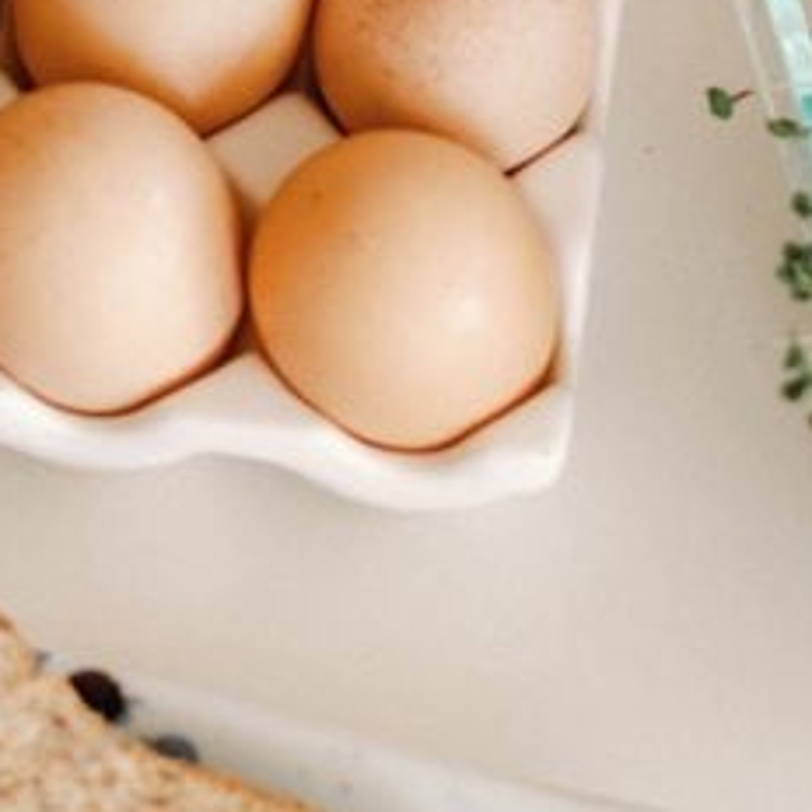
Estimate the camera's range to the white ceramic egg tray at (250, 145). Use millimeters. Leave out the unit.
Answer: 757
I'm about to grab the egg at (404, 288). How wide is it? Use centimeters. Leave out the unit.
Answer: 4.4
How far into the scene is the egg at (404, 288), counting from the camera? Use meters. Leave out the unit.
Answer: 0.721
